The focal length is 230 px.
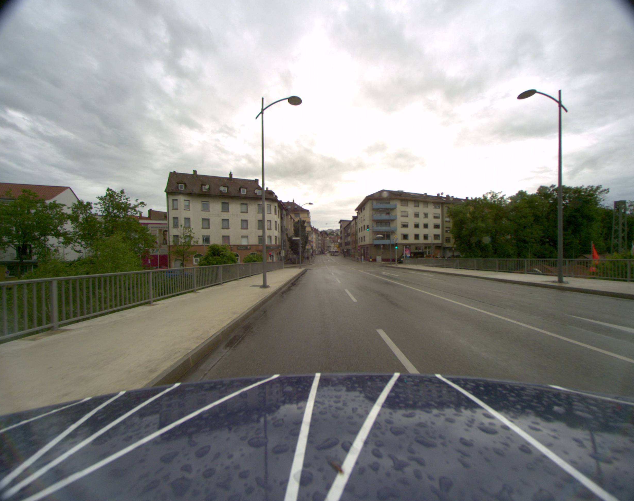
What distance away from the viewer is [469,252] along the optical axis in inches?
1720

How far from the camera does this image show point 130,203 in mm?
29912

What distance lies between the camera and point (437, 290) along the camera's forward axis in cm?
1337

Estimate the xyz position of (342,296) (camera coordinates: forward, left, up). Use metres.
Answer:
(12.48, -1.36, -2.48)

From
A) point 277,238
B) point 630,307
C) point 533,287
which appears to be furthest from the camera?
point 277,238

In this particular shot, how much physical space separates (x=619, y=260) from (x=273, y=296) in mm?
20521

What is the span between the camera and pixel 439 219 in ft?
215

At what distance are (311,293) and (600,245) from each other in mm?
83596

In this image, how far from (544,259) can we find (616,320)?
198ft

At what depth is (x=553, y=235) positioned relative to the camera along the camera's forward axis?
5158 cm

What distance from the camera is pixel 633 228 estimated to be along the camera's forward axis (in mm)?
65313

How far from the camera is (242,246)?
4515cm

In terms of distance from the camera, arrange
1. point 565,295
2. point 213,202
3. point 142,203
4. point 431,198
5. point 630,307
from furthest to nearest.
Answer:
point 431,198 → point 213,202 → point 142,203 → point 565,295 → point 630,307

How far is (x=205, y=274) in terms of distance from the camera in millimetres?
10095

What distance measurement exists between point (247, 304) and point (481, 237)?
50.1 meters

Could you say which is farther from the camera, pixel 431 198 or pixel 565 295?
pixel 431 198

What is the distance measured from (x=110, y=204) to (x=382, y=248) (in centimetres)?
5150

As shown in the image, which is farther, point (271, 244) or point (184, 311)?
point (271, 244)

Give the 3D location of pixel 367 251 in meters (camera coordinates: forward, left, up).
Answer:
(63.82, -13.77, -0.31)

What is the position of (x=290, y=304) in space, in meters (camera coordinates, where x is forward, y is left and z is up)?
(8.18, 0.92, -1.90)

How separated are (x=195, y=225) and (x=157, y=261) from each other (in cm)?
1361

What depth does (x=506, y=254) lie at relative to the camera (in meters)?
44.6

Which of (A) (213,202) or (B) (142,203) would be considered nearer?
(B) (142,203)
